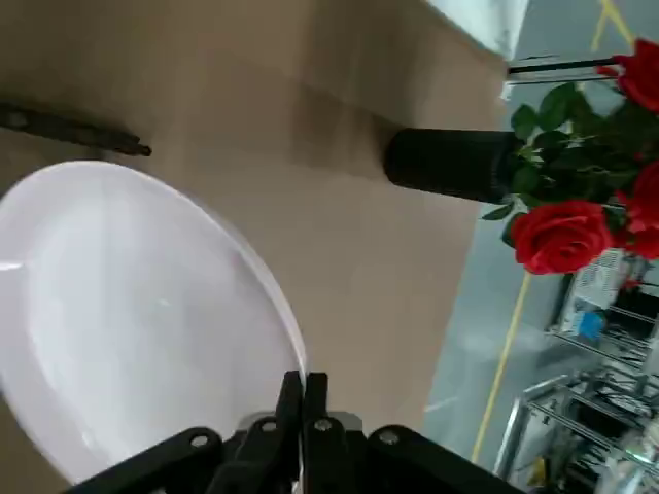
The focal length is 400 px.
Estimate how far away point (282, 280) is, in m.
0.567
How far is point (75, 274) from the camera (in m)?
0.181
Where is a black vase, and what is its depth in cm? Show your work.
Location: (460, 164)
Opposite edges: (445, 194), (455, 131)
Size in pixels = sqrt((455 - 445)^2 + (194 - 131)^2) = 64 px
Real size ≈ 8.8 cm
Depth = focal length * real size / size in pixels = 400 * 8.8 / 64 = 55.0 cm
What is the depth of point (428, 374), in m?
0.885
